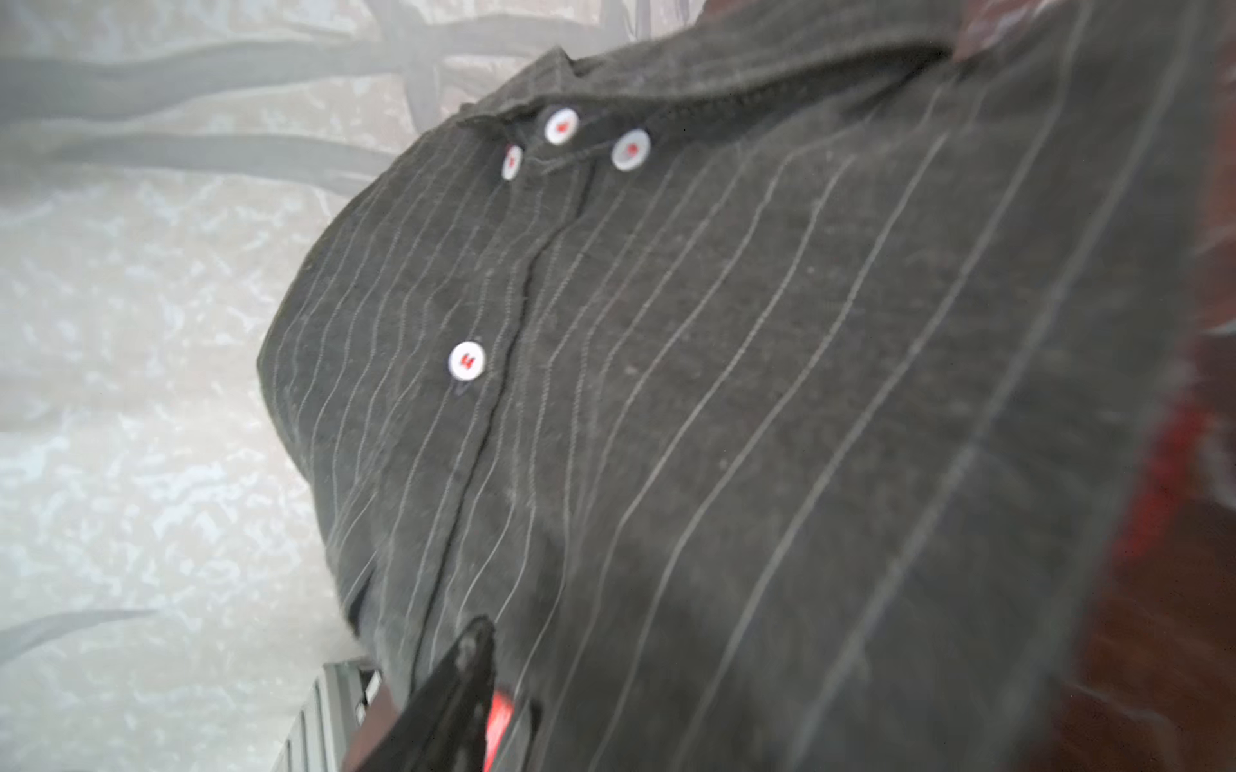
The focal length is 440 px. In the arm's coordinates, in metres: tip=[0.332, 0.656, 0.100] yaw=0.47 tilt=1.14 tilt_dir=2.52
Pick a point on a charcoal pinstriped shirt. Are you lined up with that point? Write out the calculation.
Charcoal pinstriped shirt: at (684, 323)
Spot straight below the gripper: (596, 637)
Offset right in the image ≈ 0.035 m
Offset up in the image ≈ 0.056 m
Image right, in the arm's axes = (cos(yaw), sin(yaw)) = (cos(0.47), sin(0.47)) = (0.892, 0.453)
Image up, in the arm's axes = (-sin(yaw), cos(yaw)) = (-0.453, 0.892)
Move = offset right × image right + offset up × image up = 0.035 × (0.892, 0.453) + 0.056 × (-0.453, 0.892) = (0.006, 0.066) m
Goal = tip + move = (0.332, 0.656) + (0.006, 0.066) = (0.338, 0.722) m
Length of the move = √(0.006² + 0.066²) = 0.066 m
Lined up (within 0.02 m)? 0.066 ≥ 0.02, so no
